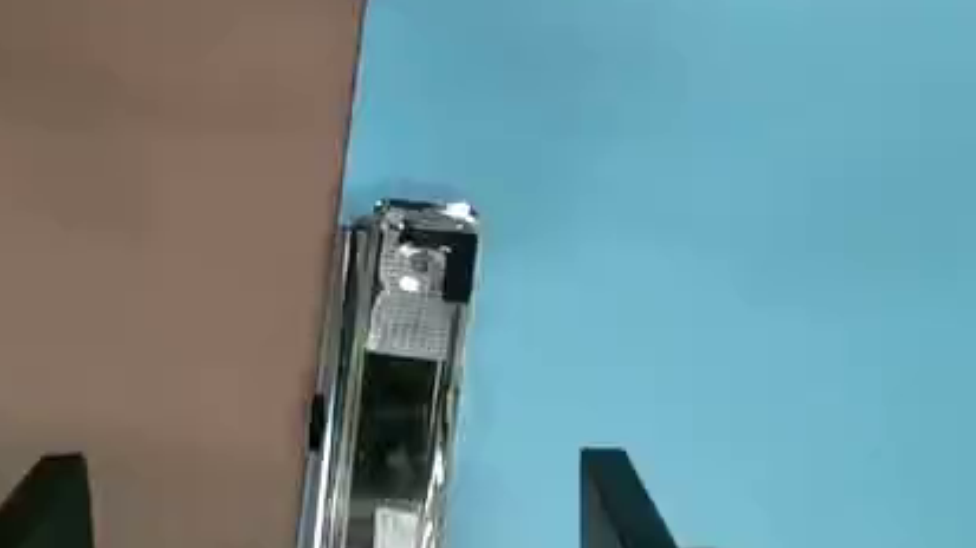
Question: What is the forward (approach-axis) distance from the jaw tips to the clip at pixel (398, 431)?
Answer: 3.5cm

